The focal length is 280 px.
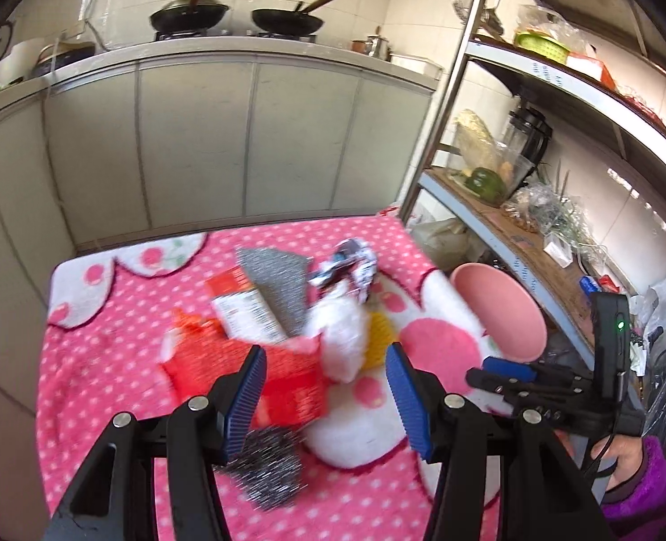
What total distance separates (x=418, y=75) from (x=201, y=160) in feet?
3.093

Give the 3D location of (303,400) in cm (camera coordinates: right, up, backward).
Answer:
(-2.0, -8.9, -17.3)

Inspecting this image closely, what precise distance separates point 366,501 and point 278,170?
1066 mm

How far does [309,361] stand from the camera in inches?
6.96

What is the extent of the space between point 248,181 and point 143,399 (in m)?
0.958

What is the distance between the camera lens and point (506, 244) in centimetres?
49.2

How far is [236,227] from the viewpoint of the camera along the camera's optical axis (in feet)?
3.700

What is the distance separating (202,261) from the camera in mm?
298

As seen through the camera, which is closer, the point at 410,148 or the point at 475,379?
the point at 475,379

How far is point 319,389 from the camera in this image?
0.598 ft

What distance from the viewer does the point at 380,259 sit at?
37.8 centimetres

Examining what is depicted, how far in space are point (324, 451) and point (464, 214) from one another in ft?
1.906

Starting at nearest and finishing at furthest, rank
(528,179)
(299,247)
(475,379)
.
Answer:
(475,379) → (299,247) → (528,179)

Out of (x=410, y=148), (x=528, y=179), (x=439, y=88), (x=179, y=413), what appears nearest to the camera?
(x=179, y=413)

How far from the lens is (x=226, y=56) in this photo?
62.5 cm

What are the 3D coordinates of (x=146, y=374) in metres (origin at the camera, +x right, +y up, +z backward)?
(-0.166, -0.091, -0.192)

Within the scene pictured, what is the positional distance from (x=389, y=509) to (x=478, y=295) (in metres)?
0.482

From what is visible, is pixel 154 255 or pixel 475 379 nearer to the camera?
pixel 475 379

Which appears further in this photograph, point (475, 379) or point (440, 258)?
point (440, 258)

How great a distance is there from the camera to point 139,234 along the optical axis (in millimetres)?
910

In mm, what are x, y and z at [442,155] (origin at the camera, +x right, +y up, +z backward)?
(312, 329, -694)

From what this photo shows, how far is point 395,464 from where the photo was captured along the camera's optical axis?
0.186 metres

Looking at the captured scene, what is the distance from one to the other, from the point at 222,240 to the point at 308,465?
0.269 m
